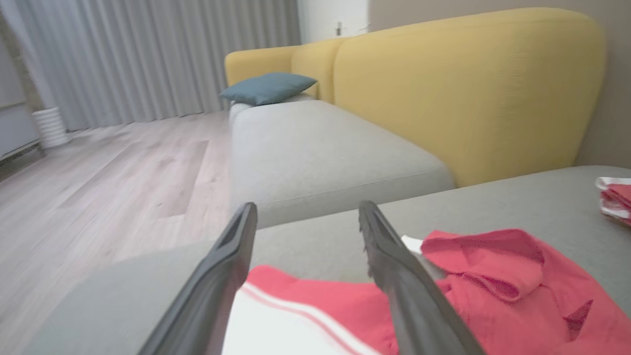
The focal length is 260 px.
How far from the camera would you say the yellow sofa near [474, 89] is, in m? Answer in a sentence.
The depth is 0.63 metres.
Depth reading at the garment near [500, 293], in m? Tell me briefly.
0.22 metres.
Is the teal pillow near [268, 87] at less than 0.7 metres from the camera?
No.
